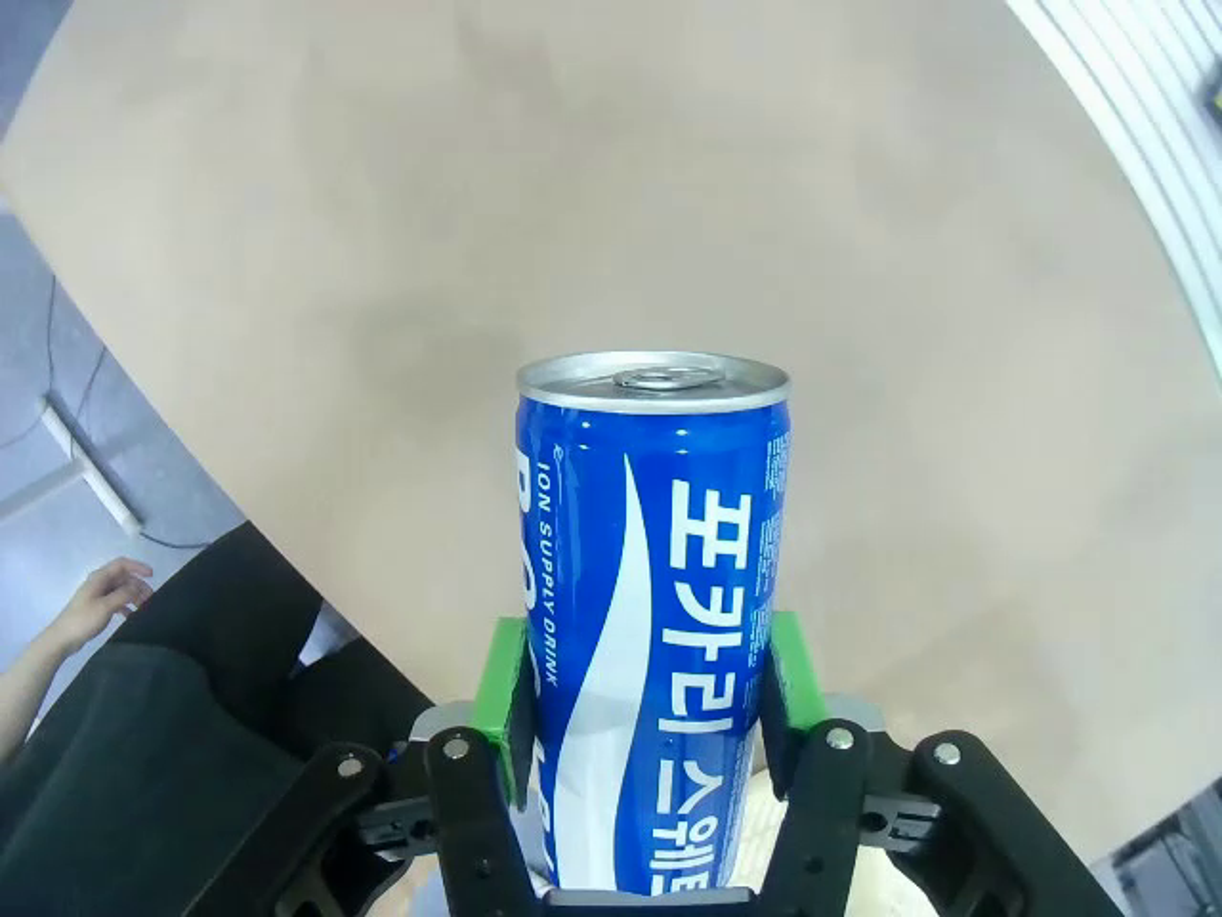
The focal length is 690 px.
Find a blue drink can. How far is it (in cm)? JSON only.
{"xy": [652, 453], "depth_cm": 10.4}
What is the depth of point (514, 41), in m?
0.33
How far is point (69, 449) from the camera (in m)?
1.50
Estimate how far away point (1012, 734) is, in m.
0.45
